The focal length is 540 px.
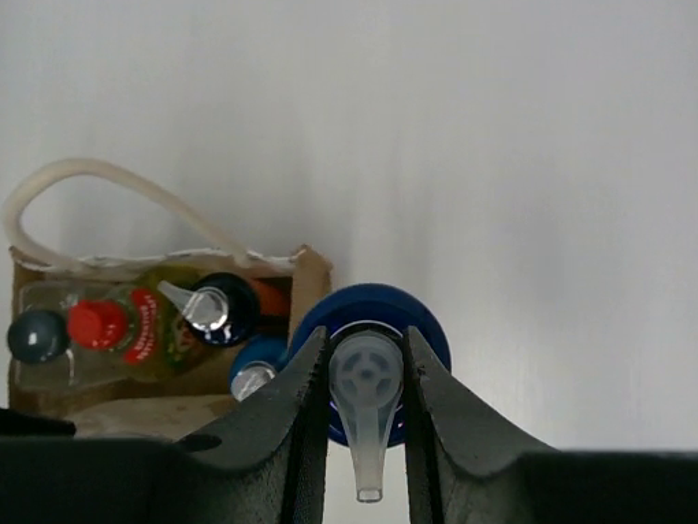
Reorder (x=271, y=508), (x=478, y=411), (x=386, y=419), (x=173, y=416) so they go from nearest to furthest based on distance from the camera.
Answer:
(x=271, y=508), (x=478, y=411), (x=386, y=419), (x=173, y=416)

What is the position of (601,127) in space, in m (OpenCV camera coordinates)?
(0.256, -0.136, 0.527)

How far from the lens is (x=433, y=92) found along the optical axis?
1.775 ft

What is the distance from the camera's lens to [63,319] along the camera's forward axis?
1.191 feet

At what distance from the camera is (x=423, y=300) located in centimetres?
51.8

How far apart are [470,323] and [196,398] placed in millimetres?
258

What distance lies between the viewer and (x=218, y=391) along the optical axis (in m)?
0.49

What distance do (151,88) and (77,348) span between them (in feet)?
0.99

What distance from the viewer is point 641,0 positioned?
540mm

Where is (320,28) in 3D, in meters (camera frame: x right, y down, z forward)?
(-0.029, -0.243, 0.556)

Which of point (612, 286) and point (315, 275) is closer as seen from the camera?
point (315, 275)

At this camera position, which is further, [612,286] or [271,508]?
[612,286]

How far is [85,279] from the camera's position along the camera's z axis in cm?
40.1

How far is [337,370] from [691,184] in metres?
0.53

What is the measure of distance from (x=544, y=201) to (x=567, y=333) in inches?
5.15

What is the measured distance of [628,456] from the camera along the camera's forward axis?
0.108 feet

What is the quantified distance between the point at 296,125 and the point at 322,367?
0.46 metres

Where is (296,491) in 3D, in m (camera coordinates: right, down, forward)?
(-0.008, 0.034, 0.079)

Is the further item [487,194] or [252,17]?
[252,17]

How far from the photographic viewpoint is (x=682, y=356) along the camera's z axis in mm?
497

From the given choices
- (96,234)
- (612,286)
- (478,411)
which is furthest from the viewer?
(96,234)

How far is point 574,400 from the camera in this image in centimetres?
49.8

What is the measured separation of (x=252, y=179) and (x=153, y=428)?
0.822 ft
